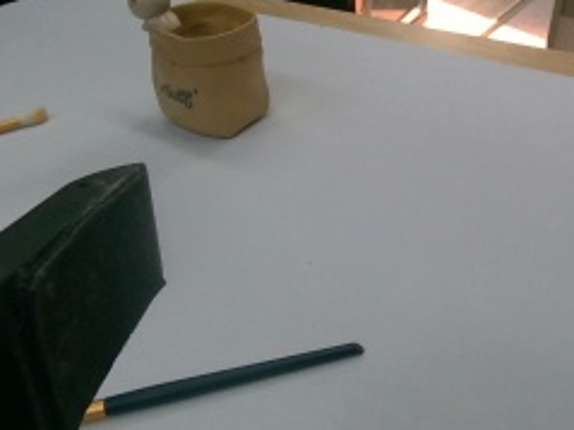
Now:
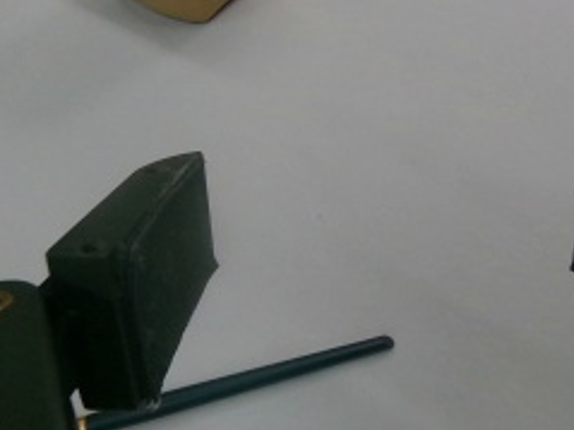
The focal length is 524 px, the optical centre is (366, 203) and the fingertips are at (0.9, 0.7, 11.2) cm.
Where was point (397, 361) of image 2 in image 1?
[368, 366]
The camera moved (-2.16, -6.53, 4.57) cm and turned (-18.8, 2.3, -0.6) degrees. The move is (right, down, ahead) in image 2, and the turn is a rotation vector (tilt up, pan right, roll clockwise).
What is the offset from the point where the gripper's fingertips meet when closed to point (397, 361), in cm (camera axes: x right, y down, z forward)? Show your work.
In image 1: (368, 366)
Lens distortion: small
Without the rotation = (368, 366) rotated by (18.8, -2.3, 0.6) degrees = (346, 189)
Parallax in y = 189 - 361 = -172 px
Pixels from centre = 189 - 203 = -14 px
Depth = (focal length × move down - pixels from centre × move ahead) / parallax = (524 × (-6.53) - (-14) × 4.57) / (-172) = (-3421.72 - (-63.98)) / (-172) = -3357.74 / (-172) = 19.5 cm
Right of the camera = (x - centre x) × depth / focal length = (397 - 366) × 19.5 / 524 = 1.2 cm
Down from the camera = (y - centre y) × depth / focal length = (361 - 203) × 19.5 / 524 = 5.9 cm
From the fingertips = (right, down, depth) - fingertips = (1.2, 5.9, 19.5) - (0.9, 0.7, 11.2) = (0.3, 5.2, 8.3) cm
Between the fingers? no
